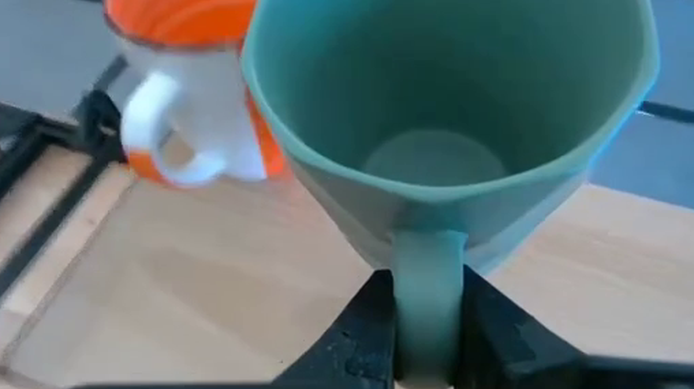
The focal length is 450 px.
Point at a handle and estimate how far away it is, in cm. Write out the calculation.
Pixel: (429, 251)
Endpoints: (398, 308), (460, 312)
Size in pixels = √((460 − 398)² + (312 − 308)²) = 62 px
Physical size ≈ 1.2 cm
Distance from the camera = focal length × physical size ÷ size in pixels = 450 × 1.2 ÷ 62 = 8.7 cm
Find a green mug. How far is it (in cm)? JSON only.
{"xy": [450, 83], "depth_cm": 15.5}
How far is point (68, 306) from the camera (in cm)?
36.7
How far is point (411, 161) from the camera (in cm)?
16.7
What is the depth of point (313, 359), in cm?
6.4
